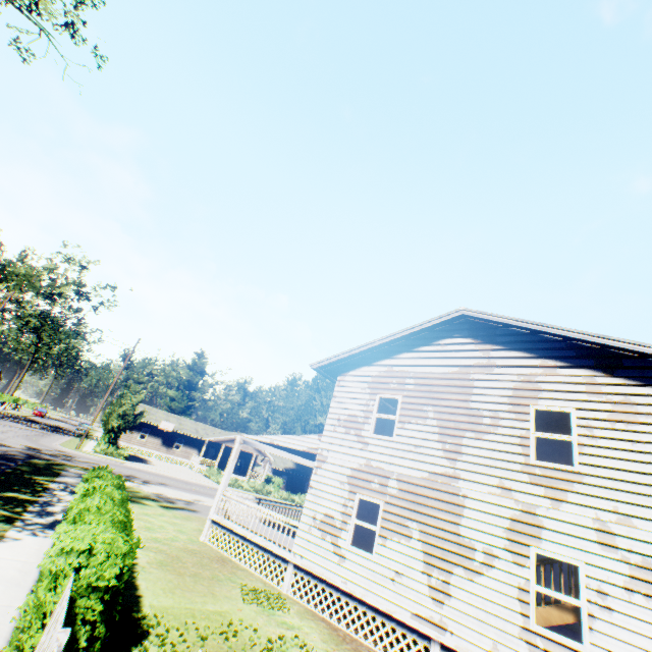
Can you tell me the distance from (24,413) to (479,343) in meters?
81.2

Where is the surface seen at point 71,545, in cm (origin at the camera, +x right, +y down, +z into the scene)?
(-402, 347, 515)

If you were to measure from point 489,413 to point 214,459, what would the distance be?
4973cm

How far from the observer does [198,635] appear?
6.88 meters

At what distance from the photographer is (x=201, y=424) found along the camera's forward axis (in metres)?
54.8

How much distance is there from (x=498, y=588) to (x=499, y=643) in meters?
1.02

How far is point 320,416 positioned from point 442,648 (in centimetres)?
4116

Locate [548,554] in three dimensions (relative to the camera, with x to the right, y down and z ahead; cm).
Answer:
(521, 536, 764)

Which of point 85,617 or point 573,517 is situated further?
point 573,517

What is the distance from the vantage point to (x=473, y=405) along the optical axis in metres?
10.2

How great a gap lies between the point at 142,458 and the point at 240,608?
133 feet

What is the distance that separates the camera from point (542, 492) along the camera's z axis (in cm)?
825

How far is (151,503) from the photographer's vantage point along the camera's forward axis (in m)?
18.0

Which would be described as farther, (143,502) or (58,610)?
(143,502)

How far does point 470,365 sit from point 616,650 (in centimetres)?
686

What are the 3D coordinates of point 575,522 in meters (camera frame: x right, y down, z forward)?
(5.85, 4.60, 7.65)

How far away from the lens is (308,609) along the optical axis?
10.0m

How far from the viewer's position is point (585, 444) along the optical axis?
8234mm

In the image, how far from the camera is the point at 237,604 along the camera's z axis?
29.3ft

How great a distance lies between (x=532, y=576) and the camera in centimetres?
762

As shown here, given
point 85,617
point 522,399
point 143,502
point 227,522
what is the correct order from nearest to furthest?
point 85,617
point 522,399
point 227,522
point 143,502

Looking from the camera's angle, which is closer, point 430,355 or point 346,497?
point 346,497

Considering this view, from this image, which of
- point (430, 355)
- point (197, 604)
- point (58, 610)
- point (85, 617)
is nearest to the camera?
point (58, 610)
